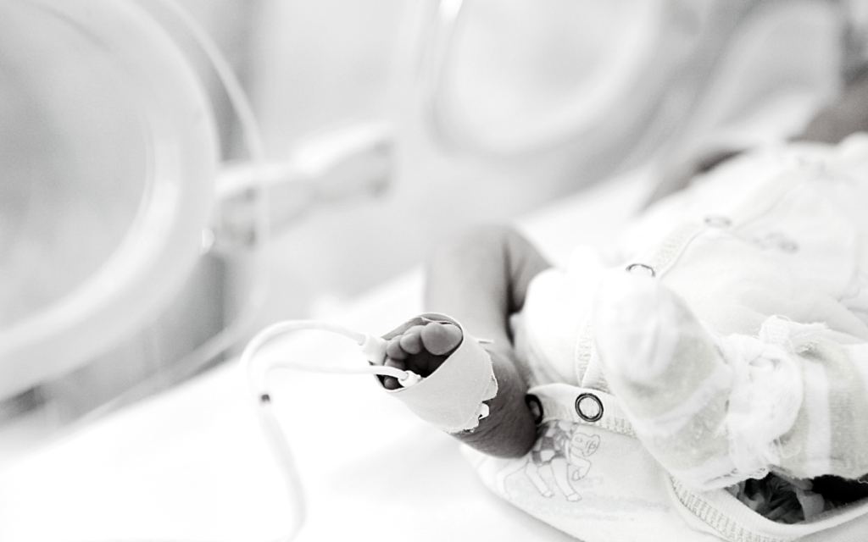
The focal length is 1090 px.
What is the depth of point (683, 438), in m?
0.314
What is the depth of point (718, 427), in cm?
31.3
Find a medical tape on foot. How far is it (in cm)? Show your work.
Position in the image: (451, 383)
Opposite edges: (436, 313), (462, 430)
Apparent span = √((462 − 436)² + (430 − 313)²) = 120 px
True span ≈ 3.6 cm
Distance from the camera = focal length × true span ÷ apparent span = 1090 × 3.6 ÷ 120 = 32.7 cm
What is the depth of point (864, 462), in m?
0.316
